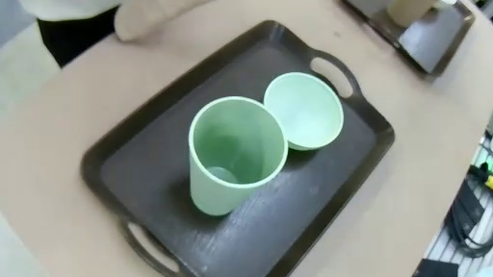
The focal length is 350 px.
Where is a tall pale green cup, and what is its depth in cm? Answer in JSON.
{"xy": [237, 139], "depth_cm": 37.7}
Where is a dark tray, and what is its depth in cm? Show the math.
Location: (235, 258)
Opposite edges: (161, 91), (324, 230)
Span in pixels = sqrt((324 - 161)**2 + (230 - 91)**2) = 214 px
True span ~ 28.5 cm
Distance = focal length * true span / span in pixels = 350 * 28.5 / 214 = 46.6 cm
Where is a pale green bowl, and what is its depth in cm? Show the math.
Location: (305, 106)
Opposite edges: (285, 74), (327, 143)
Span in pixels = sqrt((327 - 285)**2 + (143 - 74)**2) = 81 px
True span ~ 11.2 cm
Distance = focal length * true span / span in pixels = 350 * 11.2 / 81 = 48.4 cm
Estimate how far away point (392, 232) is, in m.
0.509
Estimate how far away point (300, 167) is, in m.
0.492
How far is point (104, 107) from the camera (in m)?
0.439
